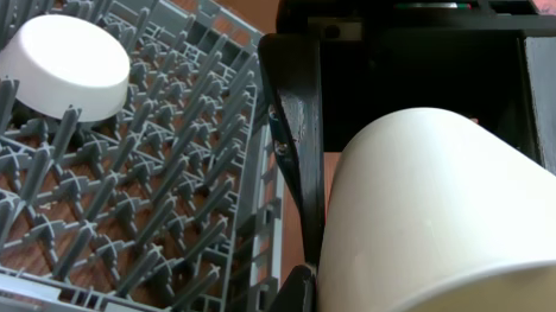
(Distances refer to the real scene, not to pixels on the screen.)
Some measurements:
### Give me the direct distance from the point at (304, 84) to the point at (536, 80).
The estimated distance from the point at (536, 80) to the point at (304, 84) is 76 mm.

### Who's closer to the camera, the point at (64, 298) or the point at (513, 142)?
Between the point at (64, 298) and the point at (513, 142), the one closer to the camera is the point at (513, 142).

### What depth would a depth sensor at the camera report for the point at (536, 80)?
Relative to the camera, the point at (536, 80) sits at a depth of 117 mm.

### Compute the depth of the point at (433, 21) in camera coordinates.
Seen from the camera, the point at (433, 21) lies at a depth of 132 mm.

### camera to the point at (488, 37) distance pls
The distance between the lens and the point at (488, 37) is 128 mm.

